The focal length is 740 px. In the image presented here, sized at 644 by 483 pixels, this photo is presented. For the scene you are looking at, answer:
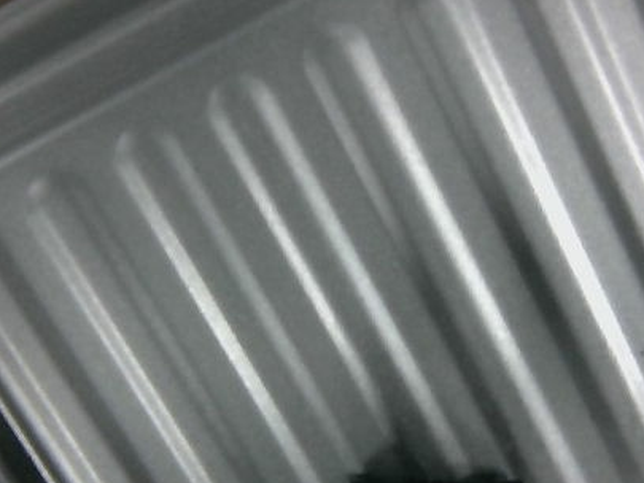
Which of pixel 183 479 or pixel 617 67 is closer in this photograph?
pixel 617 67

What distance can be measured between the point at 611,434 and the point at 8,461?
124 millimetres

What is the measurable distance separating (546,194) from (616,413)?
0.157 feet

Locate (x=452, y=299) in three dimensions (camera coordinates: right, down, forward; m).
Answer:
(0.026, 0.012, 0.145)

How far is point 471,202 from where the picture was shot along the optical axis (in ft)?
0.46

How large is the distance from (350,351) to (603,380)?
0.05m

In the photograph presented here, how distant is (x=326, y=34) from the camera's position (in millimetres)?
138

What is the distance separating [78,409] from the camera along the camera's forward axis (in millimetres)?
154

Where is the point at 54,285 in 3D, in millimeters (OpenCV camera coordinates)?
(-53, 9, 150)

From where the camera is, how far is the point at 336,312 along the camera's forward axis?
0.15 meters

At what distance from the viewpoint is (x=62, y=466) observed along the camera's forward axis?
0.16 m

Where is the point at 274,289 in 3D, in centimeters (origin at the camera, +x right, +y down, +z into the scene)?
(-0.9, 1.0, 14.7)

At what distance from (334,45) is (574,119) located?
0.155 feet

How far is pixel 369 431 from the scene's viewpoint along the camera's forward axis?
5.94 inches

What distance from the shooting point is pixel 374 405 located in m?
0.15

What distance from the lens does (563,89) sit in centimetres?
13.6

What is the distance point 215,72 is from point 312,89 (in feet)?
0.06

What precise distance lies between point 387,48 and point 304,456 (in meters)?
0.08

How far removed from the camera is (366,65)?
13.9 cm
